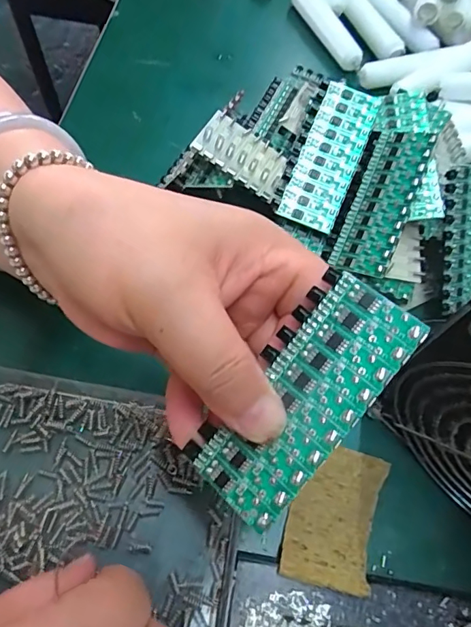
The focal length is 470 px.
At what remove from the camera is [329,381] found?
0.144 meters

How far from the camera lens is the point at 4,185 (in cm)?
15.8

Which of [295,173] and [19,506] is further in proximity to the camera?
[295,173]

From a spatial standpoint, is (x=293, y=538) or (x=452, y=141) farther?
(x=452, y=141)

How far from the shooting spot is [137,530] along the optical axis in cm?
21.2

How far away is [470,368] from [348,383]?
48mm

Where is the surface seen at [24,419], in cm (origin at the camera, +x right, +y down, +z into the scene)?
(-10.1, 5.1, 22.6)

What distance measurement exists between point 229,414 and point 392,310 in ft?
0.189

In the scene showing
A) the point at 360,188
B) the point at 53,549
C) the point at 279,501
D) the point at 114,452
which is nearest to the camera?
the point at 279,501

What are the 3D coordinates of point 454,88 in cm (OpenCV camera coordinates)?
(14.3, -14.7, 30.9)

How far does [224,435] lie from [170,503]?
8.6 centimetres

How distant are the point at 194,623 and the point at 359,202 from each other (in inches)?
8.29

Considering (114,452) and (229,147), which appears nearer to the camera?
(114,452)

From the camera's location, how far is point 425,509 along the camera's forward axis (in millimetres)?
225

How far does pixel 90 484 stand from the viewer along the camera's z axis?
0.713 feet

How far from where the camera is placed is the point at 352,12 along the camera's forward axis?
0.353 metres

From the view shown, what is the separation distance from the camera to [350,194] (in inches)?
9.85

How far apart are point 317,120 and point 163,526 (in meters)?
0.217

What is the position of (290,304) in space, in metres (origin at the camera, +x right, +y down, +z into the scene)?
(0.018, -0.003, 0.156)

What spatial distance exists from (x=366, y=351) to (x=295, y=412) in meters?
0.028

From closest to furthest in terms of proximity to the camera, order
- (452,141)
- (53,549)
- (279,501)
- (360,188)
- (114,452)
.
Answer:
1. (279,501)
2. (53,549)
3. (114,452)
4. (360,188)
5. (452,141)

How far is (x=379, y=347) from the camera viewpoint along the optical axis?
14.0 cm

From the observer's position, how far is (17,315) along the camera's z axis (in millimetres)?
256
